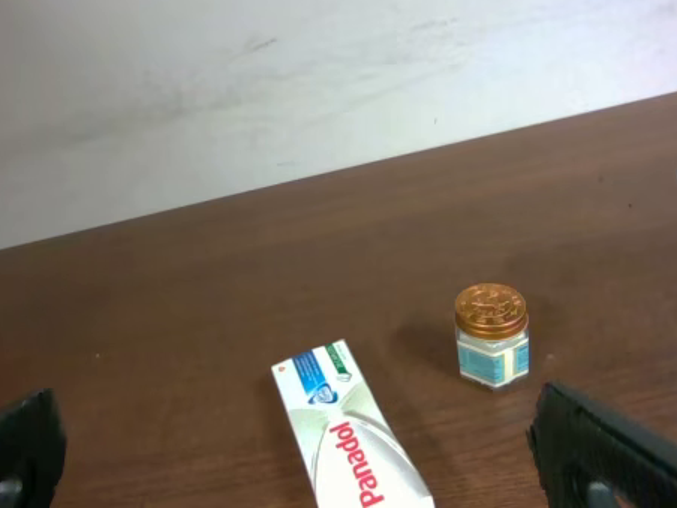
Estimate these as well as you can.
The real-world width of the small gold-lidded jar at (489, 304) is close to 3.9 cm.
Measured end to end, the small gold-lidded jar at (489, 304) is approximately 6.1 cm.
From where the picture was taken, the small gold-lidded jar at (489, 304) is about 27.7 cm away.
Taking depth into account, the white Panadol box at (363, 472) and the small gold-lidded jar at (489, 304) are 11.6 cm apart.
